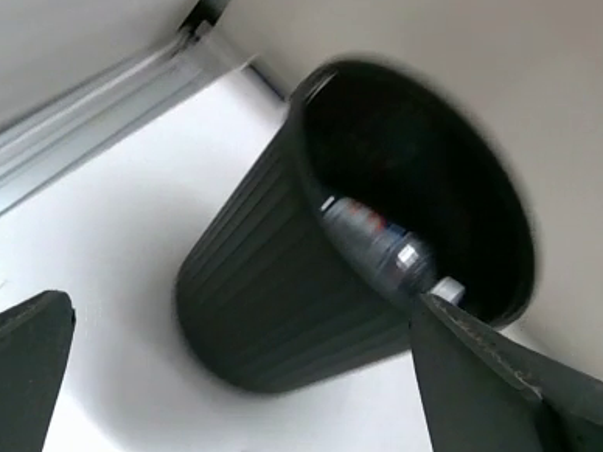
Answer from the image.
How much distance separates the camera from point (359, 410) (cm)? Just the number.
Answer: 66.8
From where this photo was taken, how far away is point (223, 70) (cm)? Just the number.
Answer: 82.4
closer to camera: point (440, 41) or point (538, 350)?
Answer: point (440, 41)
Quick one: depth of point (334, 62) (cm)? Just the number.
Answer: 47.4
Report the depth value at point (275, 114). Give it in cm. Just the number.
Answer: 82.9
